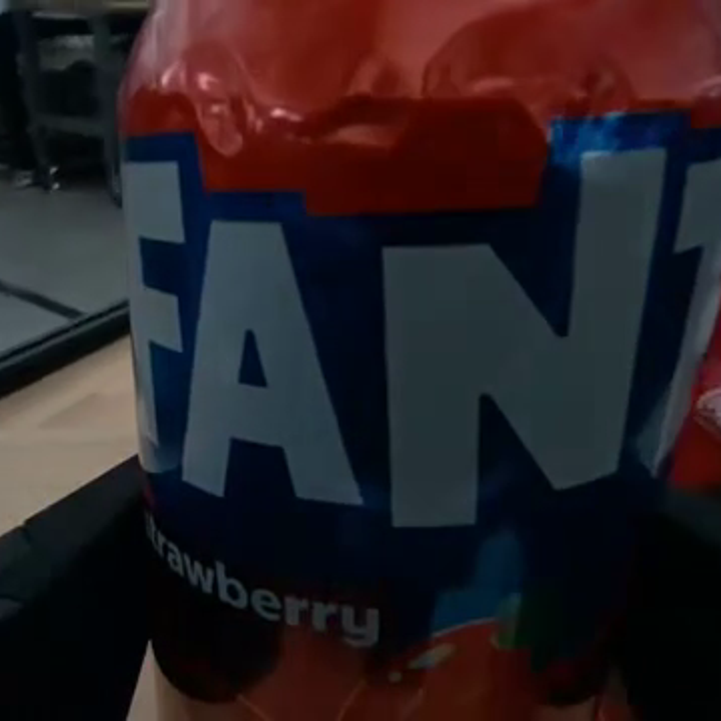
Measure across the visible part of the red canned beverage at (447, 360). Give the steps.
Real size: about 5.9 cm
Edges: (135, 360), (695, 360)
Apparent size = 695 - 135 = 560 px
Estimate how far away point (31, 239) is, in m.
3.022
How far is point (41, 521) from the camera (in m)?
0.076
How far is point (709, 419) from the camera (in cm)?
14.2
